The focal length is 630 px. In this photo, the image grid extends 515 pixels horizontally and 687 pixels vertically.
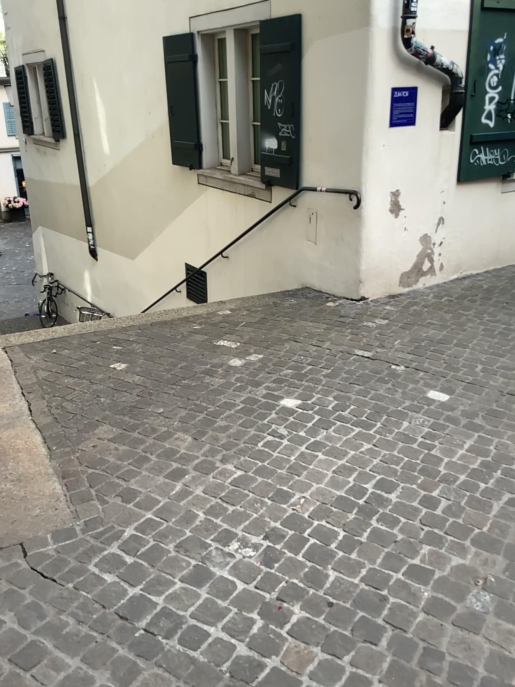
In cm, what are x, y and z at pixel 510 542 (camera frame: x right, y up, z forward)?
(94, -73, 236)

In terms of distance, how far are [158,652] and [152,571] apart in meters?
0.35

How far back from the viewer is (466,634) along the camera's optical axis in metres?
1.96

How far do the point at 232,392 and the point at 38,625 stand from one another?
1.80m

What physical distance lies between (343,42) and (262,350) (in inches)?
101

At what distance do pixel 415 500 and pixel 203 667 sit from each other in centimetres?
115

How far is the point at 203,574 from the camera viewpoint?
2.18 meters

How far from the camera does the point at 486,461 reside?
9.45ft

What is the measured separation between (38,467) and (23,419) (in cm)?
54

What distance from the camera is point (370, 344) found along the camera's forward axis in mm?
4164

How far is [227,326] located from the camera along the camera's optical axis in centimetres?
460

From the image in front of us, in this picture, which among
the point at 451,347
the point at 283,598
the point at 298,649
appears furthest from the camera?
the point at 451,347

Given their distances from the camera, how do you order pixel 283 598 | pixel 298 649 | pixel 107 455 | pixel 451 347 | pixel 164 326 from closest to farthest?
pixel 298 649
pixel 283 598
pixel 107 455
pixel 451 347
pixel 164 326

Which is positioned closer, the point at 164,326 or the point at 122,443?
the point at 122,443

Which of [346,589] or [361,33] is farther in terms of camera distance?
[361,33]

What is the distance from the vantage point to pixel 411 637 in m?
1.94

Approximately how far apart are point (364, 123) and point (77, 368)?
2.77m

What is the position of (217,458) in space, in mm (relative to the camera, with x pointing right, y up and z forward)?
(-182, -528, 2930)

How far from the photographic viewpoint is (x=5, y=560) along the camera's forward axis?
2.28 meters

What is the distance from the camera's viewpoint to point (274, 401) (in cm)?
346

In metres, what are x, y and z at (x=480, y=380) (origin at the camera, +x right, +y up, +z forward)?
(1.29, -0.21, 3.66)

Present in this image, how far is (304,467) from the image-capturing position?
2.84m

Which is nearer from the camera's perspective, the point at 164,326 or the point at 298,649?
the point at 298,649
